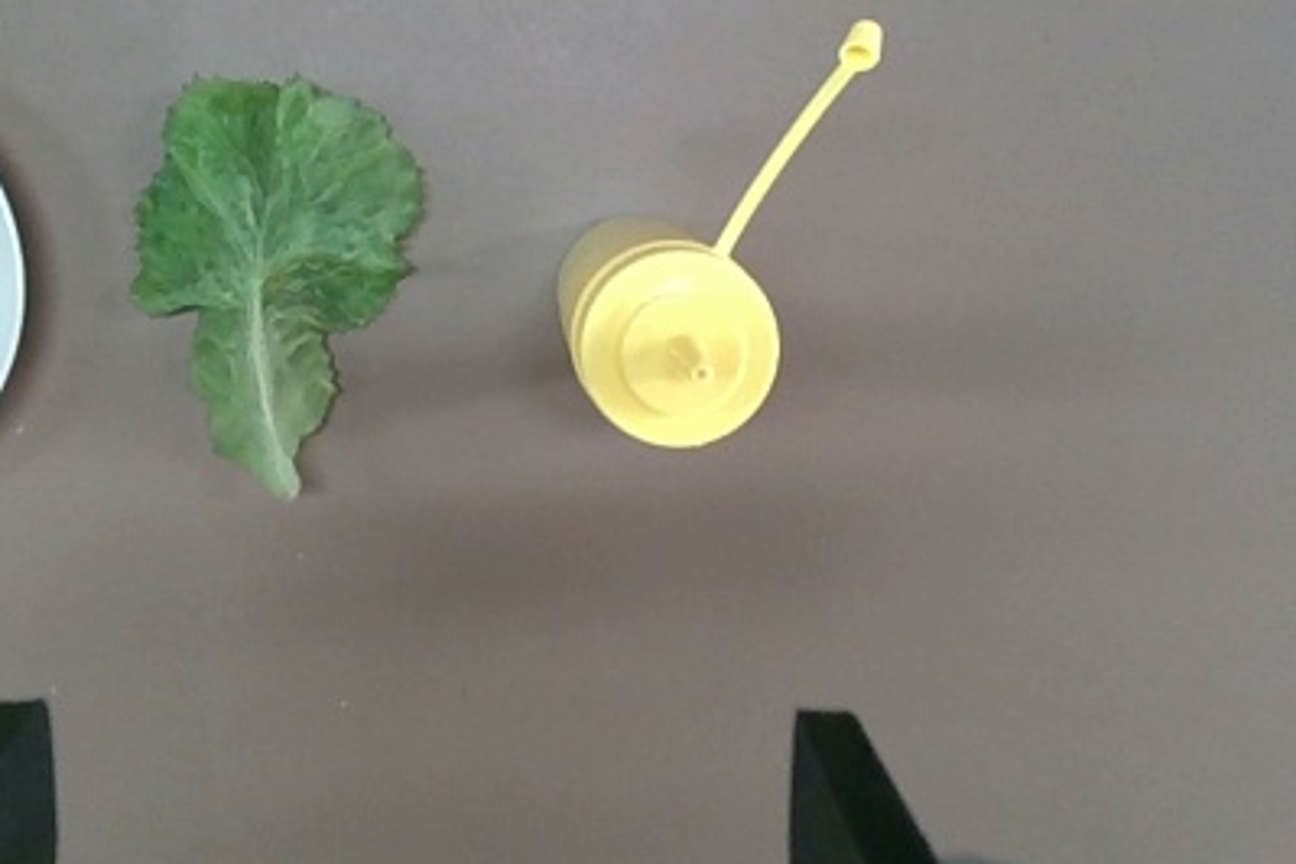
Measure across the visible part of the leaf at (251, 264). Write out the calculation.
True size: about 13.6 cm
Edges: (195, 377), (336, 96)
Size in the image = sqrt((336 - 195)^2 + (377 - 96)^2) = 314 px
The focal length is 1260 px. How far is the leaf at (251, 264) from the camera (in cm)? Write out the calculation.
Depth = focal length * true size / size in the image = 1260 * 13.6 / 314 = 54.6 cm
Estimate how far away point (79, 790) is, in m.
0.572
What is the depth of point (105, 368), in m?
0.550
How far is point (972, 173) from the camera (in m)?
0.542
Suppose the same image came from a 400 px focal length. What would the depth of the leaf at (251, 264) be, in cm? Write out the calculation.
Depth = focal length * true size / size in the image = 400 * 13.6 / 314 = 17.3 cm
